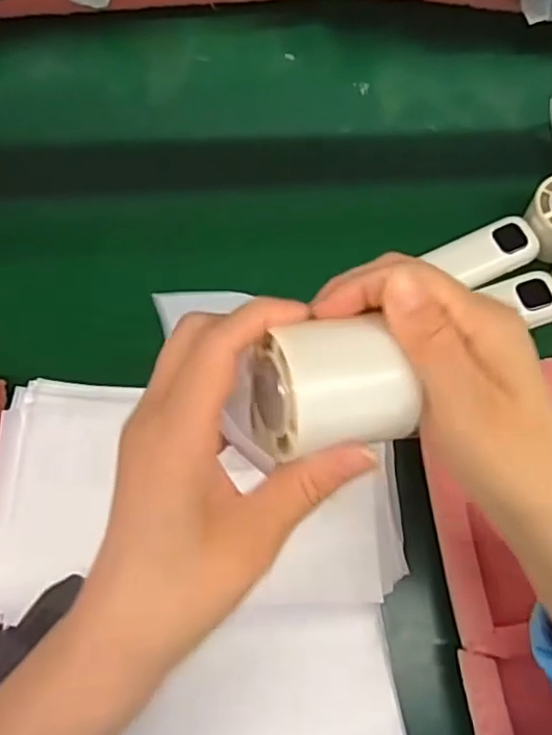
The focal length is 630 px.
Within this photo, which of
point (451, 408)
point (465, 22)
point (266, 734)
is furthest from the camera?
point (465, 22)

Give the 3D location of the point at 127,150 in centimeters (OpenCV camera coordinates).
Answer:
(-14.8, -21.8, 61.3)

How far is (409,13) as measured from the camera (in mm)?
607

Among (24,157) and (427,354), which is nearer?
(427,354)

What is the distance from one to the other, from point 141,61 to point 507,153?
384 mm

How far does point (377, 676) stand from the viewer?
1.322 feet

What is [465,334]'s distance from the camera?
23.6 cm

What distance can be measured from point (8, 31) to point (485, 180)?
1.557 feet

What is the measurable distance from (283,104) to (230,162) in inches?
6.22

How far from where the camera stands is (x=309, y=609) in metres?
0.414

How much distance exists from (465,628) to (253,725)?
5.37 inches

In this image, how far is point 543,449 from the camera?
0.232m

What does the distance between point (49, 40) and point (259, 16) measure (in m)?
0.210

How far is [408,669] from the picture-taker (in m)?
0.412

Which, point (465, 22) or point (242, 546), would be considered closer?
point (242, 546)

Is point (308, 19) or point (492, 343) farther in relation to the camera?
point (308, 19)

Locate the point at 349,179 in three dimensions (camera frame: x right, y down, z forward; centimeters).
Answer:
(6.9, -17.7, 57.0)

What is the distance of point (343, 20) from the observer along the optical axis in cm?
61.2

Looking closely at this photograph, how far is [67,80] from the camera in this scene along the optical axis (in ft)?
2.035

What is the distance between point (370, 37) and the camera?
0.637 metres

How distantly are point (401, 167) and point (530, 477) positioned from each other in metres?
0.393

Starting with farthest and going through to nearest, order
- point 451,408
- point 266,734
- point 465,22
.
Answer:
1. point 465,22
2. point 266,734
3. point 451,408

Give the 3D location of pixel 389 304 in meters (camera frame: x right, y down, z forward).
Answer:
(0.043, -0.025, 0.238)
